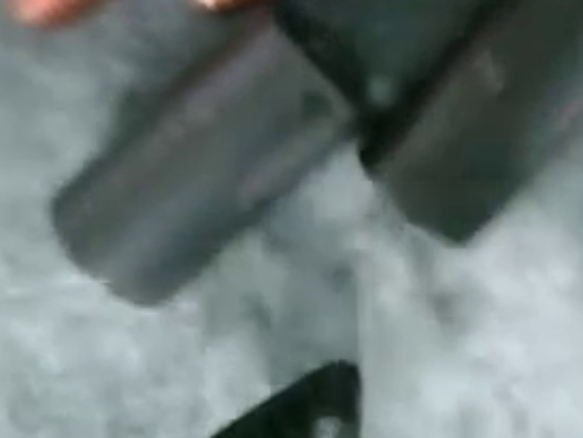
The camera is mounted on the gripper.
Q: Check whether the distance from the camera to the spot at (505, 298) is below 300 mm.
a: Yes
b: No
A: a
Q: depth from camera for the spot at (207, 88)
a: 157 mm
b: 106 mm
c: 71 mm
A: b
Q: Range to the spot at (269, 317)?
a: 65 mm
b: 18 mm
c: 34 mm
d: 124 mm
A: d
